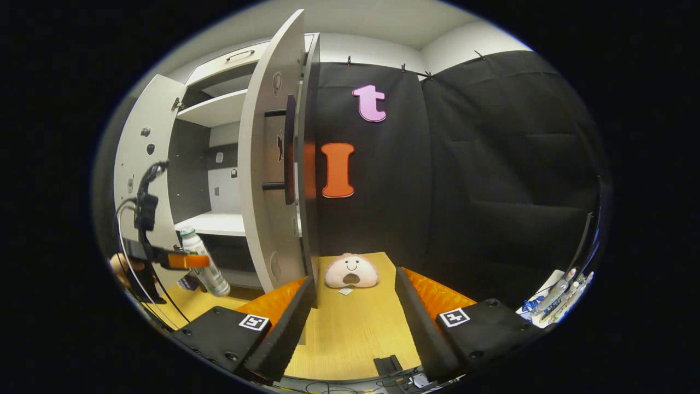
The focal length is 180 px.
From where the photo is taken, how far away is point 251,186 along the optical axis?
5.86 inches

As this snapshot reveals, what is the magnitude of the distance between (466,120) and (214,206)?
134.2 cm

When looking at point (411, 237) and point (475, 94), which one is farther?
point (411, 237)

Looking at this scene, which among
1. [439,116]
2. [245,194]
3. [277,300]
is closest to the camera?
[277,300]

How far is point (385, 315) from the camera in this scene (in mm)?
461

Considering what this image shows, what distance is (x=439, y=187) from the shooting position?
0.884 m

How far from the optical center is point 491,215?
2.040 ft

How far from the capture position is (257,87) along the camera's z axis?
4.99 inches

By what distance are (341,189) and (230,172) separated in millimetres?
540

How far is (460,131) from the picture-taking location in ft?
2.331

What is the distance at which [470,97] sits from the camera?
583mm

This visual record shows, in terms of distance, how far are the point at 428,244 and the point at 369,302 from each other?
616 millimetres

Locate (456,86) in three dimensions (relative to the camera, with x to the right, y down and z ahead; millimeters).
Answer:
(599, -738, 629)

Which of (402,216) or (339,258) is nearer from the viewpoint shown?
(339,258)

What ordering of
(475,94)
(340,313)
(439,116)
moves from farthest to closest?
(439,116) → (475,94) → (340,313)

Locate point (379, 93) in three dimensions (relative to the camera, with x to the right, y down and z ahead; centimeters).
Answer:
(16.2, -70.0, 80.1)

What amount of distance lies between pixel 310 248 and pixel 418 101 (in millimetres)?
1062

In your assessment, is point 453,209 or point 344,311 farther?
point 453,209

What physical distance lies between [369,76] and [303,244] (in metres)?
1.070

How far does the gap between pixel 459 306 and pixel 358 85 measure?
108.9 cm

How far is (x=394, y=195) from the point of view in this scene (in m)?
0.897

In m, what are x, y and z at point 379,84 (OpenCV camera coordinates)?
(0.169, -0.786, 0.798)

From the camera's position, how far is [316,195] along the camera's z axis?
0.832 metres
